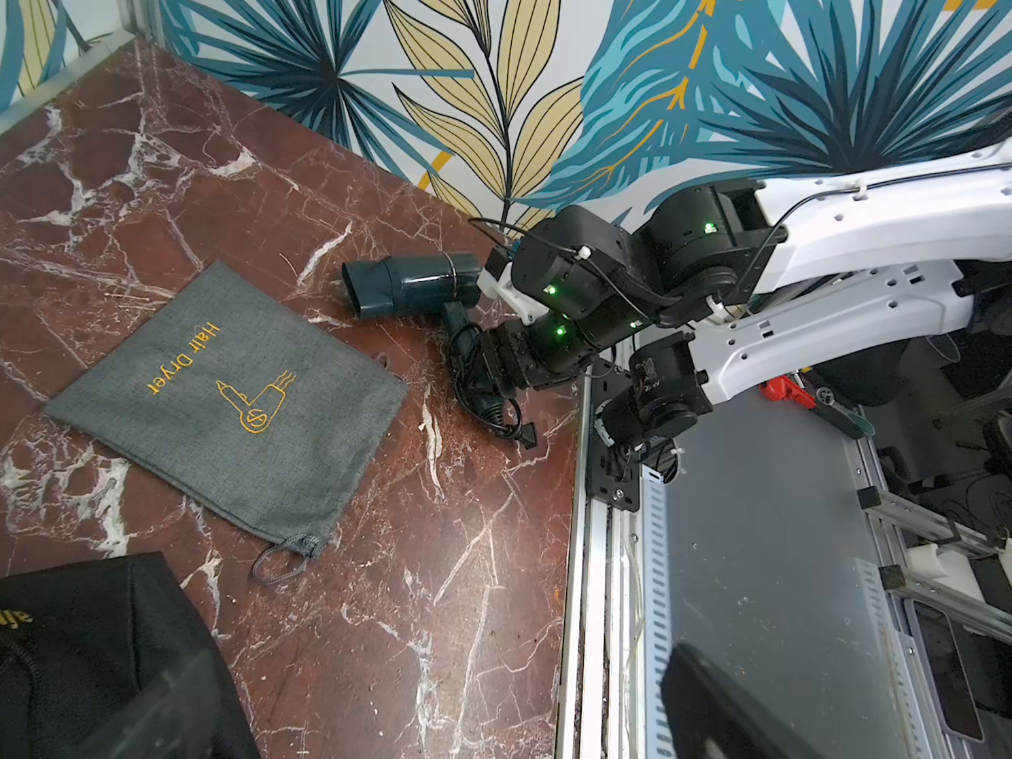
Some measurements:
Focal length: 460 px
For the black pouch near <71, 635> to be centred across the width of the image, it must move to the right.
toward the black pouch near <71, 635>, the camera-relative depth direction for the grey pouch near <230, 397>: closer
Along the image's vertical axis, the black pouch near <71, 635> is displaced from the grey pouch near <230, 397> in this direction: down.
